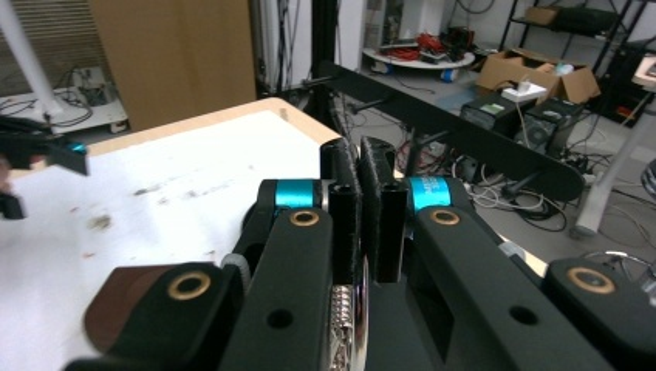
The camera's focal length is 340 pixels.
**Say which is more distant from the camera: the spot at pixel (36,105) or the spot at pixel (469,322).**
The spot at pixel (36,105) is more distant.

**Say which is more distant from the camera: the spot at pixel (560,25) or the spot at pixel (217,54).**
The spot at pixel (560,25) is more distant.

**Say which is more distant from the camera: the spot at pixel (525,62) or the spot at pixel (449,209).**
The spot at pixel (525,62) is more distant.

